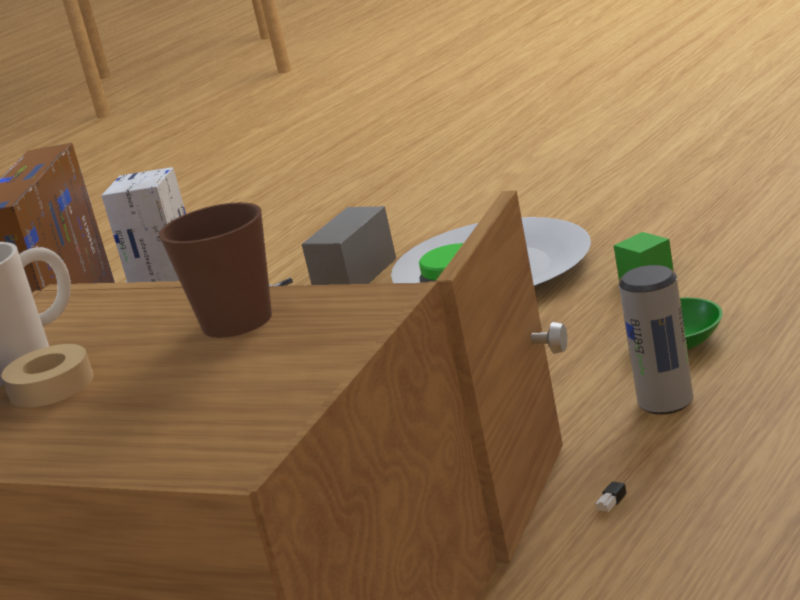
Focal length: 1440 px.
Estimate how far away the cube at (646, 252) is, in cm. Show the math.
True span: about 6.3 cm
Edge pixels: (615, 258), (670, 249)
Apparent span = sqrt((670 - 615)^2 + (258 - 249)^2) = 56 px
Depth = focal length * true span / apparent span = 1440 * 6.3 / 56 = 162.0 cm
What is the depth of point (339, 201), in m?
2.126
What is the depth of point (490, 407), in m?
1.149
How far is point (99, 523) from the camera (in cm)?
90.4
